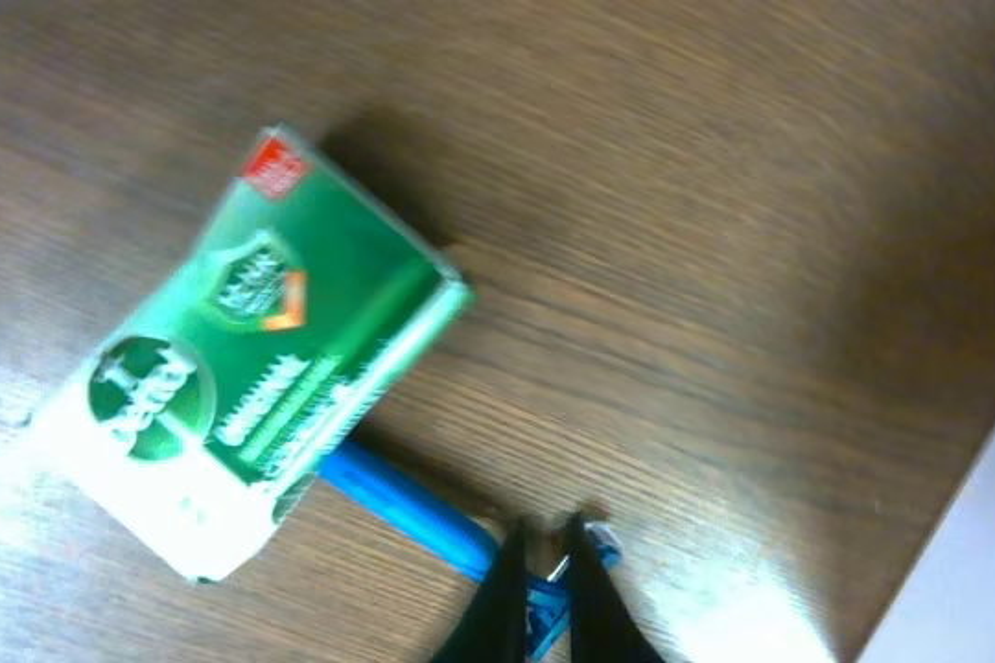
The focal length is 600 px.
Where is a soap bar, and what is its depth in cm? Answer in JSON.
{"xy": [192, 422], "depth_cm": 12.3}
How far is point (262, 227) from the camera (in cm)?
12.4
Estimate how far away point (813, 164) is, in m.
0.156
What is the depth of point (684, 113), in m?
0.152
